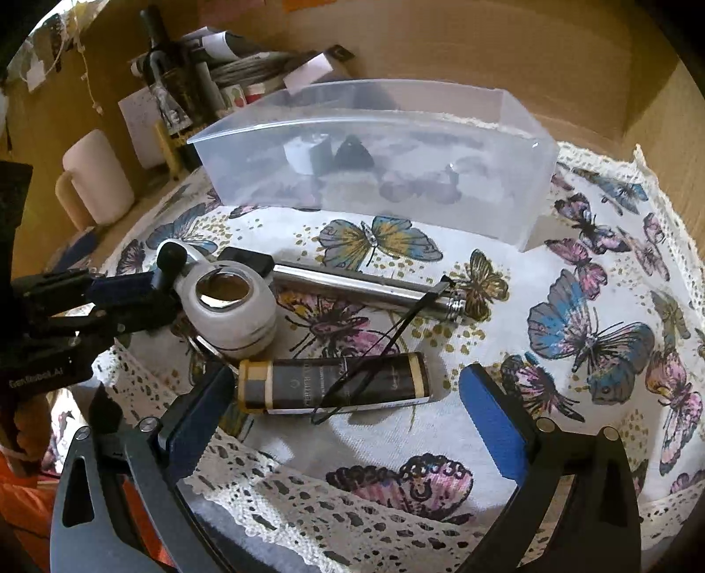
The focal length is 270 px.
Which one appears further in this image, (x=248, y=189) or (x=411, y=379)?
(x=248, y=189)

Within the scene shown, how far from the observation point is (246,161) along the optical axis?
17.5cm

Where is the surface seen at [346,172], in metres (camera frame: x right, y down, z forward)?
(0.001, -0.076, 0.161)

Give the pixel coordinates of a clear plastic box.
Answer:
(524, 132)

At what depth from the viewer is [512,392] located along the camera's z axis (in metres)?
0.10

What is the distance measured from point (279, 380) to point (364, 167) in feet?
0.42

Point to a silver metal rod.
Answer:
(361,282)

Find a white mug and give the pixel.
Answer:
[94,176]

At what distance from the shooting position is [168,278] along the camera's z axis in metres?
0.14

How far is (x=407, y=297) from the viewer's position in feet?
0.43

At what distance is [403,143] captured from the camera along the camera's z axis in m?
0.13

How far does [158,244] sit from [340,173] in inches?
7.19

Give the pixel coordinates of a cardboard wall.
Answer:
[484,39]

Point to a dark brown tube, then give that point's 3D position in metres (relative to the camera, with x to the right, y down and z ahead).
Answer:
[334,383], at (-0.004, 0.035, 0.101)

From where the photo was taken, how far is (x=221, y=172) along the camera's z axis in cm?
19.1

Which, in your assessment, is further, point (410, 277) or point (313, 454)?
point (410, 277)

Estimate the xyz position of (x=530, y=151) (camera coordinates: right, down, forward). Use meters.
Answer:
(0.094, -0.071, 0.100)

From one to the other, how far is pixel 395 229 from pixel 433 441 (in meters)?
0.13

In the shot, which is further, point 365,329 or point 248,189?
point 248,189

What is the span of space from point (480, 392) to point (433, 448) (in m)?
0.03

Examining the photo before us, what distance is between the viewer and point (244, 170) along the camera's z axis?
7.19 inches

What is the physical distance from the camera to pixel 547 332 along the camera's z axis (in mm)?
113
